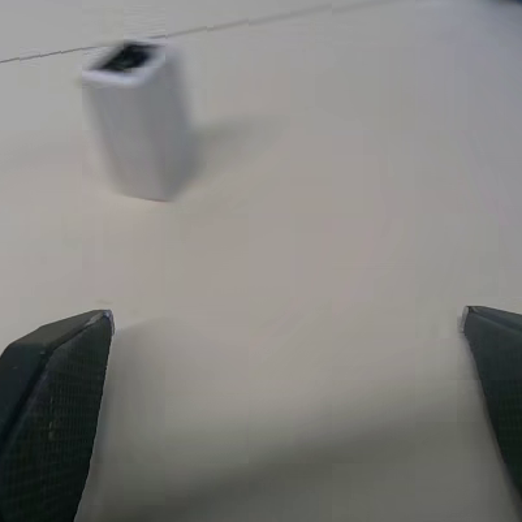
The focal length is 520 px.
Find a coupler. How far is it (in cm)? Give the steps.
Location: (137, 116)
Endpoints: (124, 42), (154, 199)
Size in the image = sqrt((154 - 124)**2 + (199 - 42)**2) = 160 px
Physical size ~ 3.8 cm
Distance = focal length * physical size / size in the image = 520 * 3.8 / 160 = 12.3 cm
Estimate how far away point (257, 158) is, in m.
0.14
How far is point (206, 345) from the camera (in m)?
0.10
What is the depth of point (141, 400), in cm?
9.6
